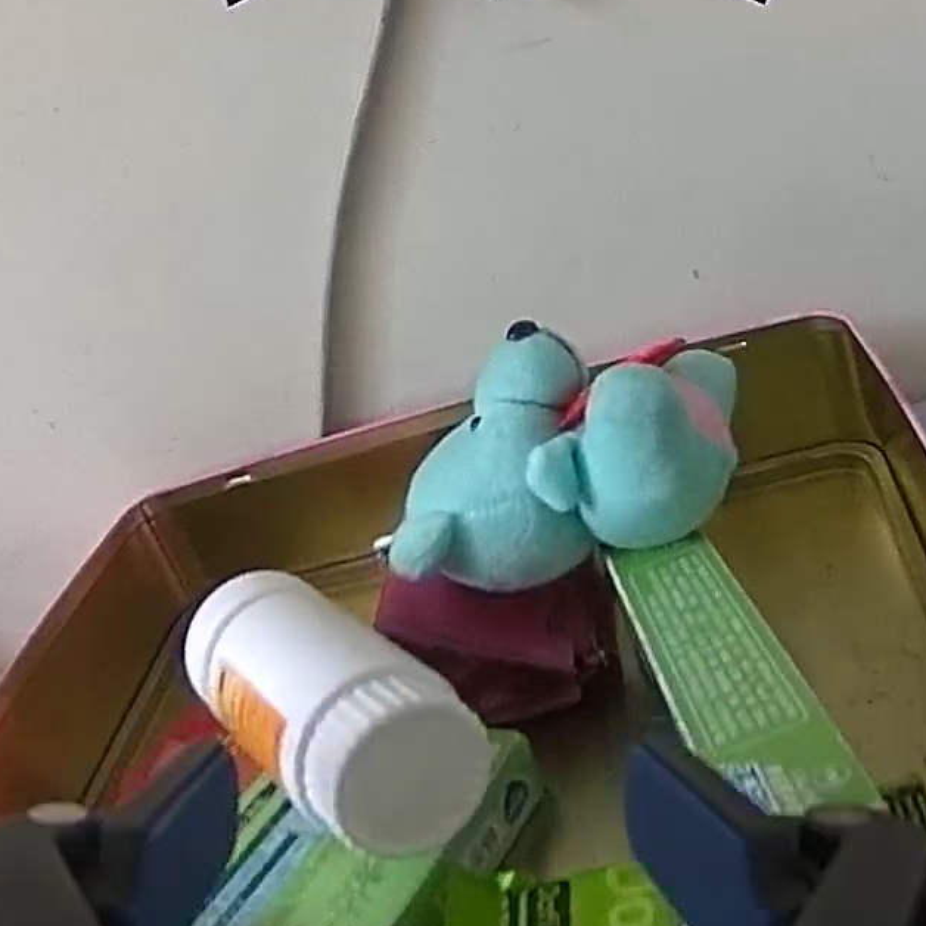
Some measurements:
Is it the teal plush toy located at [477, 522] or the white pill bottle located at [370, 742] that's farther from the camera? The more distant is the teal plush toy.
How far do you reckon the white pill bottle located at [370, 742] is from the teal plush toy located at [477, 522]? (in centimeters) It's about 8.7 centimeters.
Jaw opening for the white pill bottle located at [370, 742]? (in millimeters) Somewhere near 45 millimeters.
